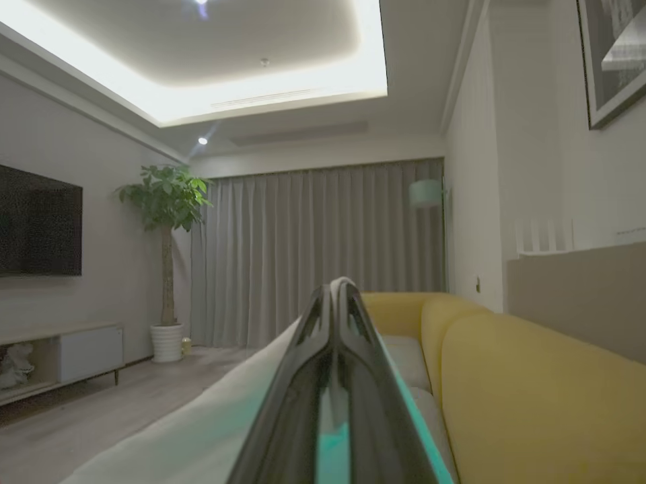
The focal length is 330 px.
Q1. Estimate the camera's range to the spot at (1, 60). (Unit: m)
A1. 2.29 m

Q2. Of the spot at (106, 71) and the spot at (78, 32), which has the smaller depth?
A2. the spot at (78, 32)

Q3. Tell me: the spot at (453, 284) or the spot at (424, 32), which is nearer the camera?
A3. the spot at (424, 32)

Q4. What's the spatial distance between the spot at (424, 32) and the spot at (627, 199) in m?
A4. 1.77 m

